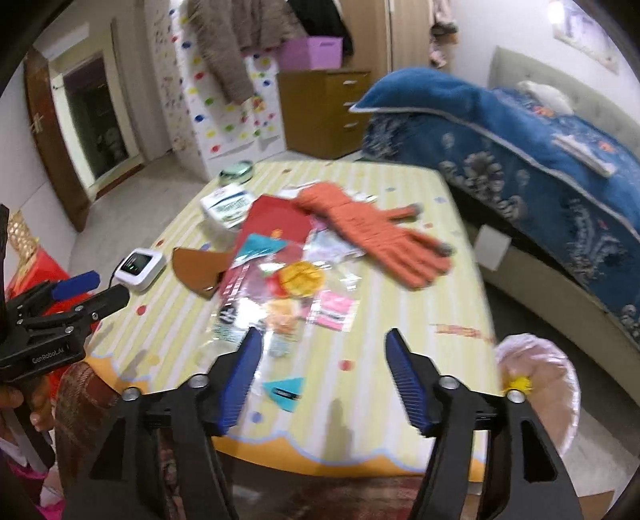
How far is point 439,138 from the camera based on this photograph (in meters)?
0.44

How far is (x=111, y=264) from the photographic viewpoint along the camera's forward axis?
0.97m

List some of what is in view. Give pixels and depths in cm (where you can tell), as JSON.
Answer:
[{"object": "yellow net", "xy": [518, 385]}, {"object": "flat red packet", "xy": [276, 220], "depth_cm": 26.7}, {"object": "bin", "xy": [548, 380]}, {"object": "small teal wrapper", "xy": [285, 389], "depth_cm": 17.5}, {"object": "glossy striped table", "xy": [404, 320], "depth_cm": 21.0}, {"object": "knitted orange glove", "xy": [376, 236], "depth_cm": 26.5}]

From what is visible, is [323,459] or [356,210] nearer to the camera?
[323,459]

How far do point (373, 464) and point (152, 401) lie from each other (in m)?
0.15

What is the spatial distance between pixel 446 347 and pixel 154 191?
203.5 cm

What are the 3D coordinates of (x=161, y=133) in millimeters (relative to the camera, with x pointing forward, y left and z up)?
(2077, 1882, 1618)

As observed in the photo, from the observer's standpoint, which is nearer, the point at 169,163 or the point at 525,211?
the point at 525,211

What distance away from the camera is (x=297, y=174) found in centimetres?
42.1

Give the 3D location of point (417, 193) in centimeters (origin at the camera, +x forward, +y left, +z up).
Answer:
(35.7, -15.0, 12.6)

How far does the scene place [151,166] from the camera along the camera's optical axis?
6.660 feet

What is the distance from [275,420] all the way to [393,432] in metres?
0.09

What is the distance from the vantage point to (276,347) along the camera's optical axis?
200 millimetres

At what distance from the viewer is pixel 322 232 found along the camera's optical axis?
0.27 m

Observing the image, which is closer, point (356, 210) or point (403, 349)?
point (403, 349)

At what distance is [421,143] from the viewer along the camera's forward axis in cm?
48.7

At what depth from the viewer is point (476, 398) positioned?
0.06 m

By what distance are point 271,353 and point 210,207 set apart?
20.8 cm
